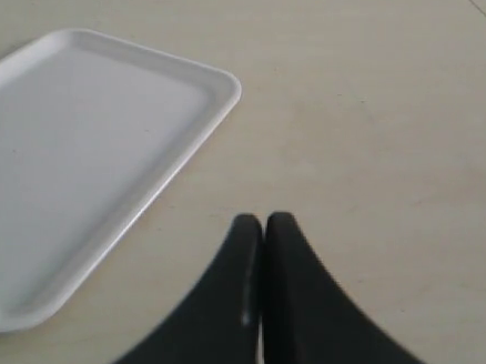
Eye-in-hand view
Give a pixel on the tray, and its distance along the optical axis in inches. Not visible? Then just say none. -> (50, 164), 14.4 in
